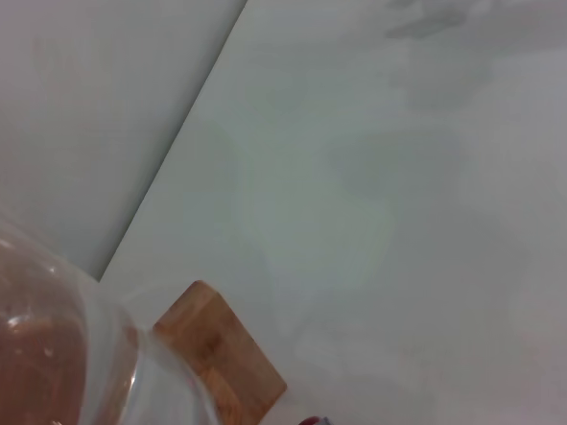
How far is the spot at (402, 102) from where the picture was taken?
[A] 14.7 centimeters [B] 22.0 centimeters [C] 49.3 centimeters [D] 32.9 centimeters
C
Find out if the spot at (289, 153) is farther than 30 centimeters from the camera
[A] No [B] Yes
B
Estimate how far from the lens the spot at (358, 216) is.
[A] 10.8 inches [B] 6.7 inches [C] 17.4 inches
C
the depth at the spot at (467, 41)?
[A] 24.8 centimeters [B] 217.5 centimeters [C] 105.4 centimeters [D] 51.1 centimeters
D
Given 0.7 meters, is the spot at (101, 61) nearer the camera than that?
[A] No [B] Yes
B
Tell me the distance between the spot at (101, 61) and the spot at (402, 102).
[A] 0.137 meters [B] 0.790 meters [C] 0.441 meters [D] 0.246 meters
D
